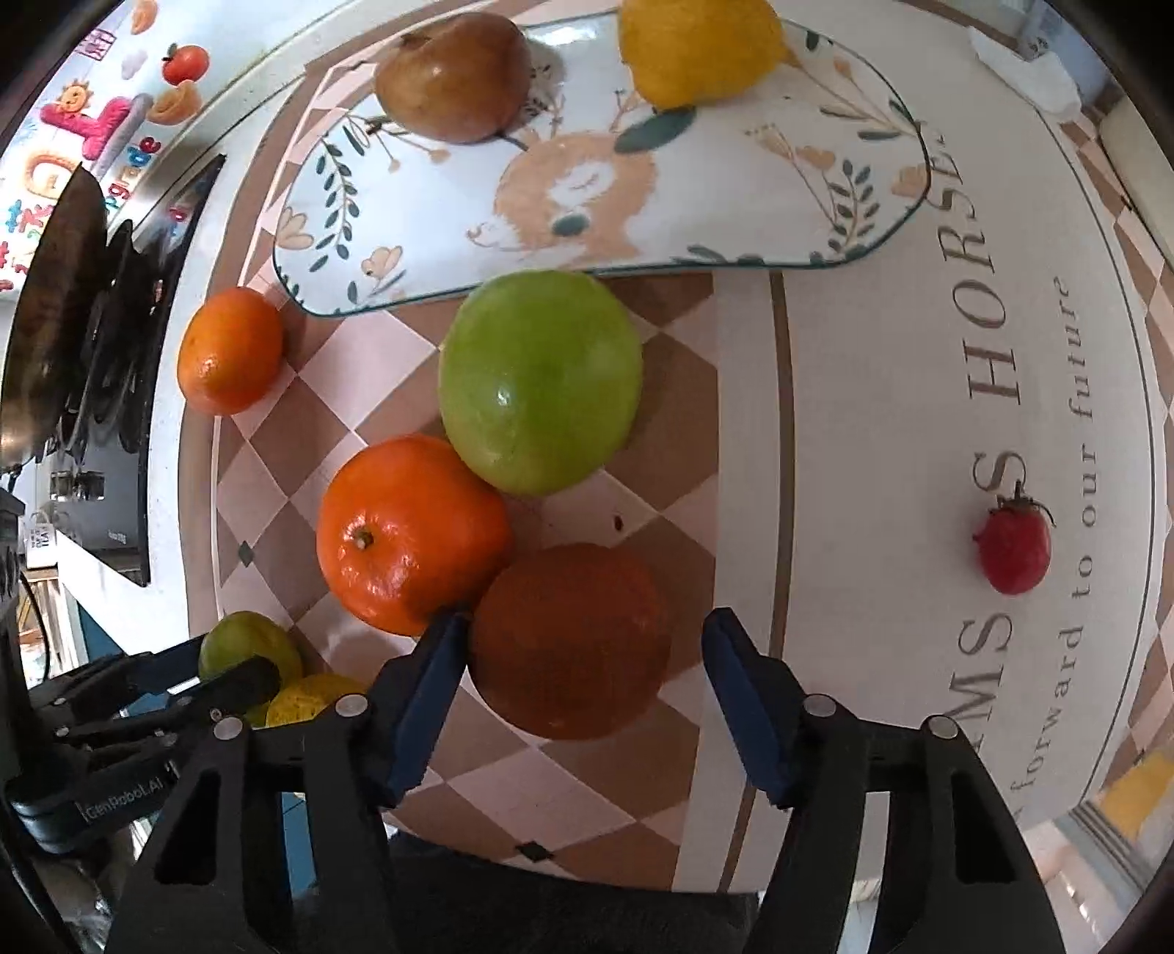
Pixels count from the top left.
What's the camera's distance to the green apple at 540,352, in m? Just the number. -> 0.102
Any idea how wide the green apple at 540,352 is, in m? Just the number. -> 0.052
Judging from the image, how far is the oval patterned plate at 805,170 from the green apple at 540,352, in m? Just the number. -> 0.127
